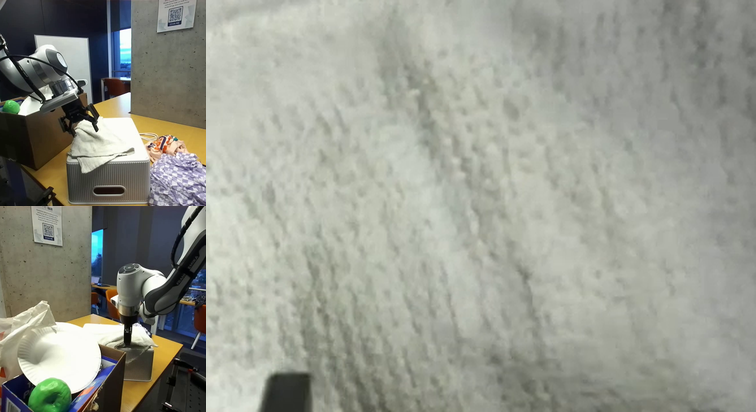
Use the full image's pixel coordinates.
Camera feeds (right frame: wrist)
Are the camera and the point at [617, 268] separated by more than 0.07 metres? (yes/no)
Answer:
yes
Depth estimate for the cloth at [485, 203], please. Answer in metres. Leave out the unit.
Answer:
0.183
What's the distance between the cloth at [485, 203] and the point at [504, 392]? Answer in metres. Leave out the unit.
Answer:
0.037
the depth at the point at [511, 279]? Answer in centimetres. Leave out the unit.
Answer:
18.4
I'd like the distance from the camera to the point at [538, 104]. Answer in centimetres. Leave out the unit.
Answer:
17.8
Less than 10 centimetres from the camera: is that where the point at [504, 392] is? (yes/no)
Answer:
no
